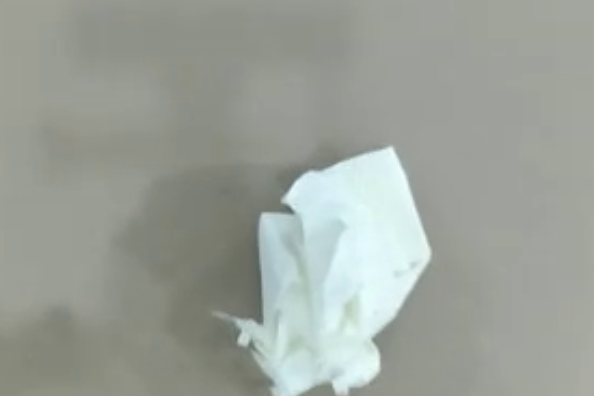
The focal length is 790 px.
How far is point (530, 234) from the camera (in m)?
0.232
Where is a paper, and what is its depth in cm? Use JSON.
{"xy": [344, 260], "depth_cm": 18.8}
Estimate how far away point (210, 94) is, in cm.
22.0
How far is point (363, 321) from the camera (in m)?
0.192
